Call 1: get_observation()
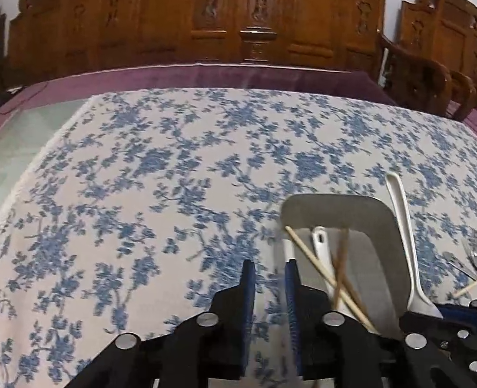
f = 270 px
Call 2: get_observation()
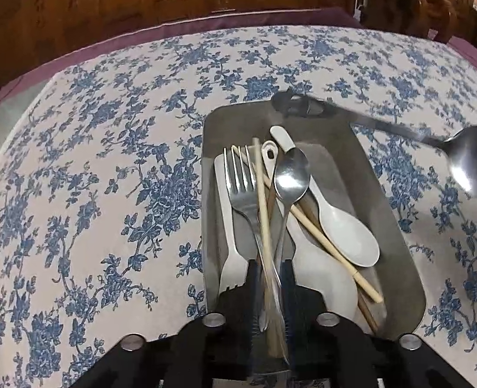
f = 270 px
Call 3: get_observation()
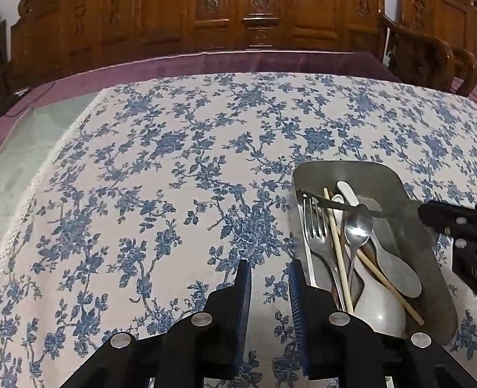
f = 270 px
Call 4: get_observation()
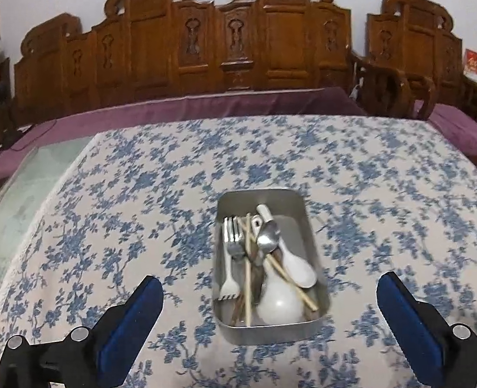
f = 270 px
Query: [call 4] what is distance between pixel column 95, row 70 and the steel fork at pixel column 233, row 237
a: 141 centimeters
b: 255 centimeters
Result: a: 141 centimeters
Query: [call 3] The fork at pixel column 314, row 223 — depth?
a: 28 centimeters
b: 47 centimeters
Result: a: 28 centimeters
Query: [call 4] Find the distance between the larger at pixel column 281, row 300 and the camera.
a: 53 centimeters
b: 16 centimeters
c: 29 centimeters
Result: c: 29 centimeters
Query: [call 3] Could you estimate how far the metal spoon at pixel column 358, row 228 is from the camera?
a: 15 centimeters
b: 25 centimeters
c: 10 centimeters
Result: b: 25 centimeters
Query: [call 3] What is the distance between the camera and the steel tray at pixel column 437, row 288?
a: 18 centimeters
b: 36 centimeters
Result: a: 18 centimeters
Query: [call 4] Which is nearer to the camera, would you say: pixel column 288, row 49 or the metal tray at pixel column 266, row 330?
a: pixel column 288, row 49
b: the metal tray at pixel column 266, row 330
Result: b: the metal tray at pixel column 266, row 330
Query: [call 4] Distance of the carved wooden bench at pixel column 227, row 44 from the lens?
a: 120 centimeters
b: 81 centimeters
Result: a: 120 centimeters
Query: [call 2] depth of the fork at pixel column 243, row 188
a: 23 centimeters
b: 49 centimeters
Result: a: 23 centimeters
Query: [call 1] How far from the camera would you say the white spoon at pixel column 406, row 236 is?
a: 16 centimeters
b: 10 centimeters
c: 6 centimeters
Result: a: 16 centimeters
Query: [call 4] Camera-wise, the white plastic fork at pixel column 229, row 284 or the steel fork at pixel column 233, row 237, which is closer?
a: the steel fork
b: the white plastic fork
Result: b: the white plastic fork
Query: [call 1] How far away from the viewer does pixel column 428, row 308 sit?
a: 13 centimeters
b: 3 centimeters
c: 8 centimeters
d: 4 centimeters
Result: a: 13 centimeters
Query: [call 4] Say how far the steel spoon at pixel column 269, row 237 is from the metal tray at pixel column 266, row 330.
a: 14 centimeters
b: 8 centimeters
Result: a: 14 centimeters
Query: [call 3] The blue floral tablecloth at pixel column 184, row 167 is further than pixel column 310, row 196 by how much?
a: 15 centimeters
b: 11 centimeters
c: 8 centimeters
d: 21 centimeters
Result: c: 8 centimeters
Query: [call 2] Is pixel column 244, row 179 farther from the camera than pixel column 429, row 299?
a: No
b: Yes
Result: b: Yes
